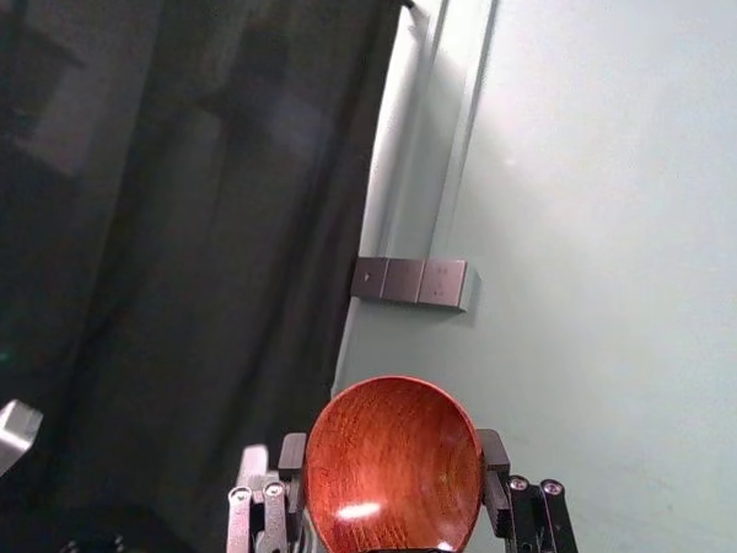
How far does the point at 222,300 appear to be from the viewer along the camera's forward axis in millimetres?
909

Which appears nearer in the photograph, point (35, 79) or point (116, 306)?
point (35, 79)

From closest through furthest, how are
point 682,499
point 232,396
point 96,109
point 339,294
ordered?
1. point 682,499
2. point 96,109
3. point 232,396
4. point 339,294

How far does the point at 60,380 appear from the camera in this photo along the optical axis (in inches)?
30.10

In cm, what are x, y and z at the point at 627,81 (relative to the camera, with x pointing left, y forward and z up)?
(-41.9, 78.3, 31.6)

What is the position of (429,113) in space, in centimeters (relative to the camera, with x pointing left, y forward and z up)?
(-12.9, 103.1, 34.8)

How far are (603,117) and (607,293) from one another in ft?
0.965

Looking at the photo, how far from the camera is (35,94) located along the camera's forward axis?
70.0 cm

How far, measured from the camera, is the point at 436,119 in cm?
101.4

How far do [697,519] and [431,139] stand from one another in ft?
2.511

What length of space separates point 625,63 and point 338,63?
544 mm

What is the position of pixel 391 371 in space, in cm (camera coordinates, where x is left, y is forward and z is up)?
(-4.4, 94.5, -18.5)

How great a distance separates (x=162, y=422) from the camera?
0.861m

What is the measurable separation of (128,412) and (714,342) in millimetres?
904

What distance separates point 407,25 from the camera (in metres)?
1.118

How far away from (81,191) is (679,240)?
90.4 cm

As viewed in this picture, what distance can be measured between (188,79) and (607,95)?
711 mm

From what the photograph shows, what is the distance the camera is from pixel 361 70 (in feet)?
3.457

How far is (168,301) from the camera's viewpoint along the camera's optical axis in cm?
85.5

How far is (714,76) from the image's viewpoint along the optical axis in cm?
70.7

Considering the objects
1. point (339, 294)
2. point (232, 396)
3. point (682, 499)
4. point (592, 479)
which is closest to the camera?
point (682, 499)

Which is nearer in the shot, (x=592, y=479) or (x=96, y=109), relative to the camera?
(x=592, y=479)

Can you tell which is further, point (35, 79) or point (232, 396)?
point (232, 396)
